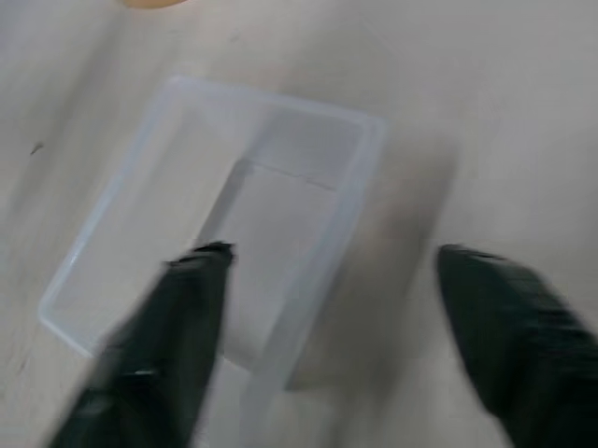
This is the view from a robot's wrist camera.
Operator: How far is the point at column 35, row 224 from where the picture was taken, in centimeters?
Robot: 21.0cm
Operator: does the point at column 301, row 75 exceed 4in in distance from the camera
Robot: yes
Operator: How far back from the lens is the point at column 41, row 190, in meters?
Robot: 0.217m
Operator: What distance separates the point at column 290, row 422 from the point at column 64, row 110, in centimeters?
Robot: 22.9cm
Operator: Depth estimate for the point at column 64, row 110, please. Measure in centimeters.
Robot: 23.3cm
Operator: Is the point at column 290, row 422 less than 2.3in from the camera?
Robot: no
